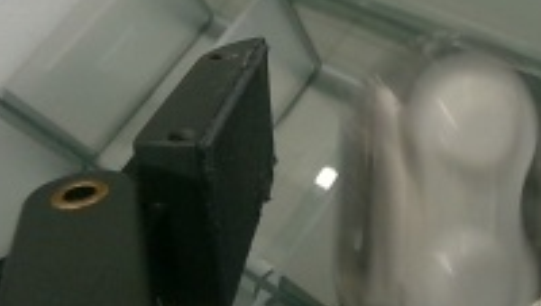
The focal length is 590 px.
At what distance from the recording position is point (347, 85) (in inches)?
7.07

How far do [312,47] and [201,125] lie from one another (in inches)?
4.13

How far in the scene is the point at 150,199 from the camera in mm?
77

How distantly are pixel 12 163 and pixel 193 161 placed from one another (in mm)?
123

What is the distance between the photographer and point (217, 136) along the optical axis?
0.251ft

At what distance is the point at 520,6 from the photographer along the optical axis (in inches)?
6.65

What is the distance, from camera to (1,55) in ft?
0.662

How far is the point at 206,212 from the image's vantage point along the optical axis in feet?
0.244

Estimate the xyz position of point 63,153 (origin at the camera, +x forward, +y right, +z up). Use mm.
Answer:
(191, -60, 1)

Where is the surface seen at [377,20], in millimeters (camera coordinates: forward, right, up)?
(137, 25, 32)

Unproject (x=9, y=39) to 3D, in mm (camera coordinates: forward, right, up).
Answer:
(204, -82, 37)

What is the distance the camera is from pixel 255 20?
0.507 feet

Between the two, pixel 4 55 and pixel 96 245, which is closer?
pixel 96 245

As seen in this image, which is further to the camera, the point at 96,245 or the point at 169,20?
the point at 169,20

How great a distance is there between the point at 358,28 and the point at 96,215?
94mm

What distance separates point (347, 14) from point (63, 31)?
81 mm

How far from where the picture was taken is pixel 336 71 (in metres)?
0.181

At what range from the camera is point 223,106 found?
0.262 feet

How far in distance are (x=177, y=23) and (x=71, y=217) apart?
140 mm

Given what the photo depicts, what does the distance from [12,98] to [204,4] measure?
66 mm
